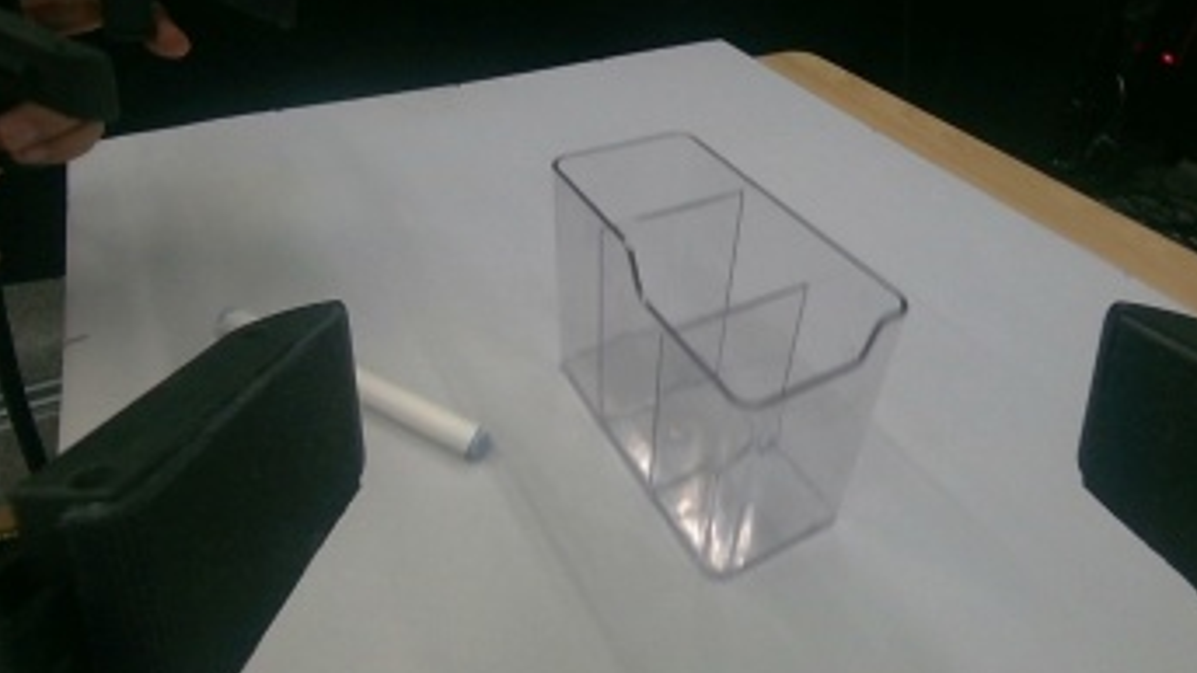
- the organiser measured width: 15.5 cm.
- the white marker z-depth: 29.6 cm.
